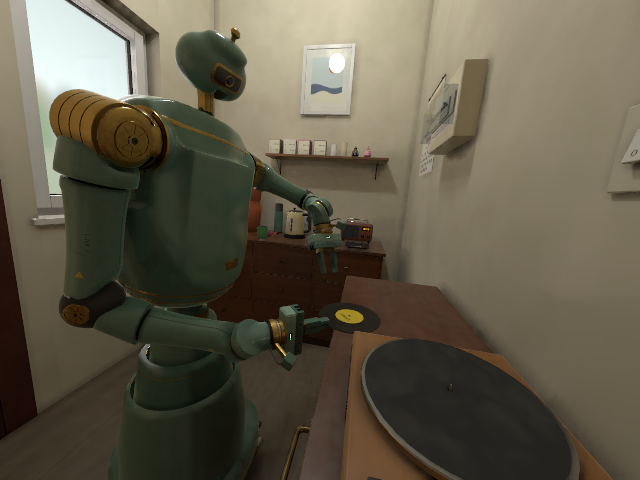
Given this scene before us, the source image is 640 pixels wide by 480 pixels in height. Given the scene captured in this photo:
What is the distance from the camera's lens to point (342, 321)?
2.084 ft

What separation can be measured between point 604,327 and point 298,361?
1.559 metres

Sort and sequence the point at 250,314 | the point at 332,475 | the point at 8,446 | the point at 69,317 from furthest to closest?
the point at 250,314
the point at 8,446
the point at 69,317
the point at 332,475

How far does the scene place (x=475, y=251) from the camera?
718mm

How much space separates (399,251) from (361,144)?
96.4 cm

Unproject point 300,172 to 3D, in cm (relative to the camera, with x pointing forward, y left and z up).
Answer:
(208.2, 17.4, 60.1)

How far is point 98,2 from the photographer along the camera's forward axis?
4.193 ft

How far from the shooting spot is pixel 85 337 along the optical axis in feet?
4.220

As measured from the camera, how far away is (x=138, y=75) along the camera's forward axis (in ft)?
4.953

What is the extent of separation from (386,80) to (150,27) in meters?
1.643

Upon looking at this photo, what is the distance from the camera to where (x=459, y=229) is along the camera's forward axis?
852 millimetres

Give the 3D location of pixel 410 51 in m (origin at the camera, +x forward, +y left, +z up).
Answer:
(1.783, -0.690, 1.438)

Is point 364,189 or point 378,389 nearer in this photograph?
point 378,389

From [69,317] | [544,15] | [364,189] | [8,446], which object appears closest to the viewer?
[69,317]

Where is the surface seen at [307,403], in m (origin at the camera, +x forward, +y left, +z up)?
(1.280, 0.068, -0.896)

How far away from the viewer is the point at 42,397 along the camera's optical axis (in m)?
1.129

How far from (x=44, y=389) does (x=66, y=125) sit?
1.537 meters

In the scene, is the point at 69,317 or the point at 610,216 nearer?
the point at 610,216

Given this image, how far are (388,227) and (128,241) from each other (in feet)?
5.994

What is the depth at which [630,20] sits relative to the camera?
33.6 cm

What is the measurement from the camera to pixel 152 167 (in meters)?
0.446

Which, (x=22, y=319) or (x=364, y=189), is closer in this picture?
(x=22, y=319)

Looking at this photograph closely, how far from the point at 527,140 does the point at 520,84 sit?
167 mm
